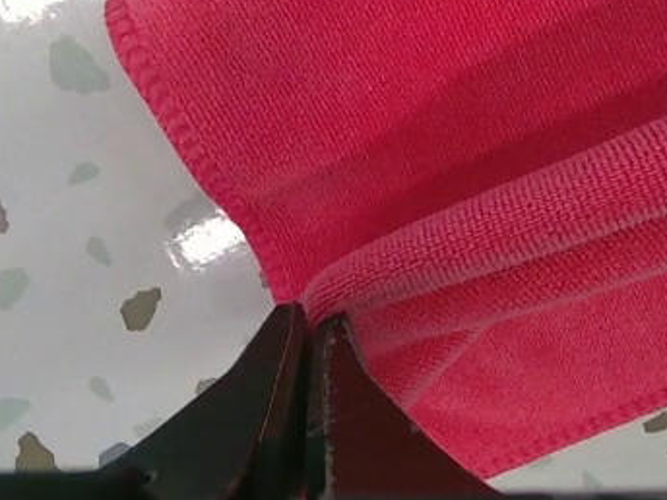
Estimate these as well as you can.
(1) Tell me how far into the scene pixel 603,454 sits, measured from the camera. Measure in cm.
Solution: 21.9cm
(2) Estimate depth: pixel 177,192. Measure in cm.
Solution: 19.1cm
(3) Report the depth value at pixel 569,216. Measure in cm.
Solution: 14.4cm
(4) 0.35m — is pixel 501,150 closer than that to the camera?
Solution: yes
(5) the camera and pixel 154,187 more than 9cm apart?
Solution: yes
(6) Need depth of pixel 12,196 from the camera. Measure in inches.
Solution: 7.6in
